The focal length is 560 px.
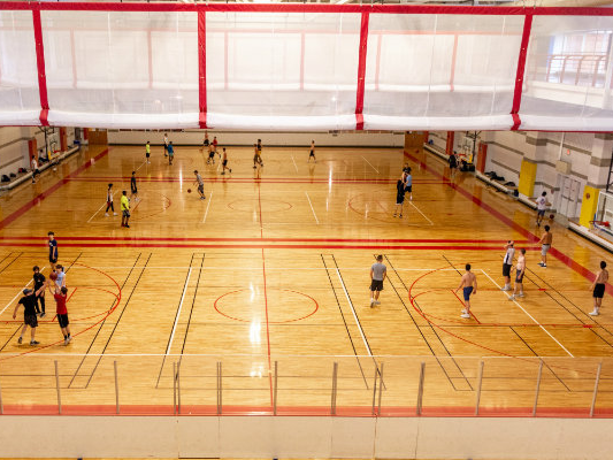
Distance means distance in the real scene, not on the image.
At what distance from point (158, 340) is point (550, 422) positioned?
8.45 m

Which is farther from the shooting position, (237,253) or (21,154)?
(21,154)

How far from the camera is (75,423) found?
9.89 m

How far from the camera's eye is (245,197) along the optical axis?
89.1 ft

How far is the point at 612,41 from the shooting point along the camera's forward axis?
31.5ft

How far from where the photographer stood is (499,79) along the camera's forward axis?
9431 millimetres

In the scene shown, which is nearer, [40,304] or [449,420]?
[449,420]

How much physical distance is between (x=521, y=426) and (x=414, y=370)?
243cm

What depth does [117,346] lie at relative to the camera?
1279cm

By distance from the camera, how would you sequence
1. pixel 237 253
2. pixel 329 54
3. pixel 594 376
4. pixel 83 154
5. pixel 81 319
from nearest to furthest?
pixel 329 54 → pixel 594 376 → pixel 81 319 → pixel 237 253 → pixel 83 154

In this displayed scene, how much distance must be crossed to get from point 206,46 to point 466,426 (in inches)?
321

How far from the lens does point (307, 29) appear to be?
345 inches

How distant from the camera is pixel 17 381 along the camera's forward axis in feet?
31.4

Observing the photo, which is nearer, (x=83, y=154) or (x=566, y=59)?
(x=566, y=59)

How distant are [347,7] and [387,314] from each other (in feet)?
29.2

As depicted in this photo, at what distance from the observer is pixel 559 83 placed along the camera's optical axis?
974 cm

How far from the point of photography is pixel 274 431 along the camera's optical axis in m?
10.4

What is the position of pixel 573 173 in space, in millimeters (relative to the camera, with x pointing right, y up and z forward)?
(11081, 2378, 24353)

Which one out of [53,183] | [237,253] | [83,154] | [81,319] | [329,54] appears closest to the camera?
[329,54]

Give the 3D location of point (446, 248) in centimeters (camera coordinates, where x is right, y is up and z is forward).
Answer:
(506, -69, 2081)

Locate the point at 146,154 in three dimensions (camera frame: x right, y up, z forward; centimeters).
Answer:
(-1055, 496, 3610)

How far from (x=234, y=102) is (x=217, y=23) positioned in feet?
4.05

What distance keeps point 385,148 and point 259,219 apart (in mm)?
21334
